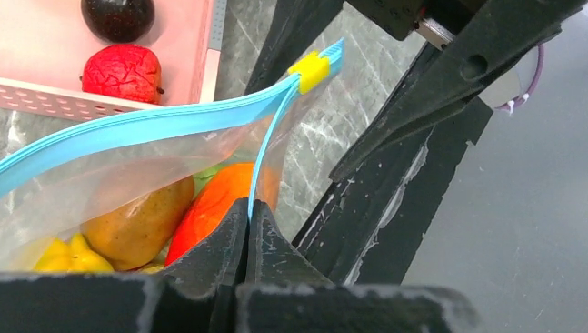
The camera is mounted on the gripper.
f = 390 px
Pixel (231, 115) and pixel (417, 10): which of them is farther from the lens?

Pixel (417, 10)

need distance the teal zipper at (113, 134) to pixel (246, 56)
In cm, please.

Roughly 32.9 centimeters

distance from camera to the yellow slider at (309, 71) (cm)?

Roughly 14.6 centimeters

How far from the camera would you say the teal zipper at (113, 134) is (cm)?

Roughly 12.7 centimeters

